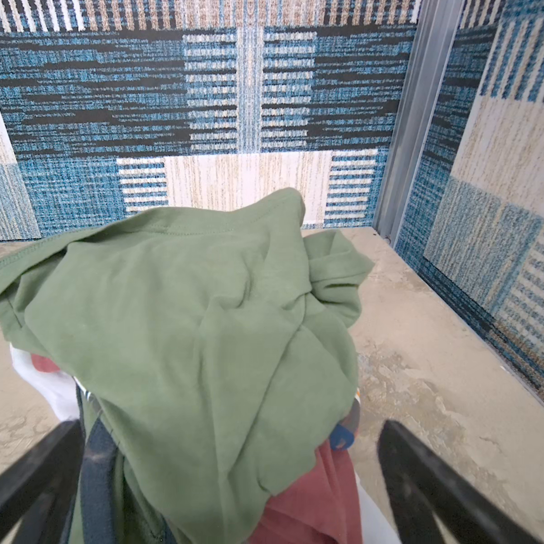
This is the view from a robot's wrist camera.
**How far forward is the dusty red-pink garment near column 312, row 514, measured from the fingertips along where the gripper points? Answer in a sentence.**
Only counting the approach direction, the dusty red-pink garment near column 312, row 514 is forward of the fingertip plane by 15 millimeters.

**How far is the olive-green garment near column 194, row 312 from me, looking through this camera? Answer in a sentence.**
Relative to the camera, the olive-green garment near column 194, row 312 sits at a depth of 166 millimeters.

**Does the olive-green garment near column 194, row 312 appear on the right-hand side relative to the gripper? True or false?**
false

**Do I correct left or right to get aligned with the dusty red-pink garment near column 312, row 514? Answer in a sentence.**
The side of the gripper that the dusty red-pink garment near column 312, row 514 is on is the right.

